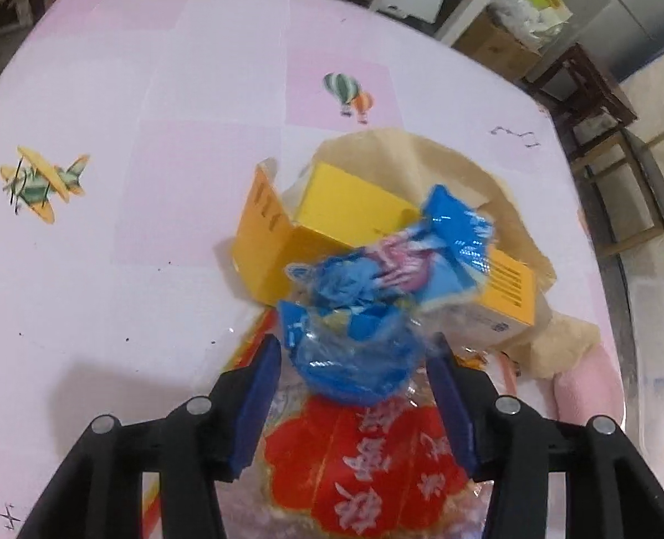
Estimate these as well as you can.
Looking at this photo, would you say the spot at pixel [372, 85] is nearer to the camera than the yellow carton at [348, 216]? No.
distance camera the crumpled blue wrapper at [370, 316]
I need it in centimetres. 10.7 cm.
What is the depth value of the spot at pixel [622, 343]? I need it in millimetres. 1041 mm.
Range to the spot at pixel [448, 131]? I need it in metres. 0.266 m.
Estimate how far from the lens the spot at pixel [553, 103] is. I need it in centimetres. 136.3 cm.
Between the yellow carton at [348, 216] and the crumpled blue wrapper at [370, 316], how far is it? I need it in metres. 0.036 m.
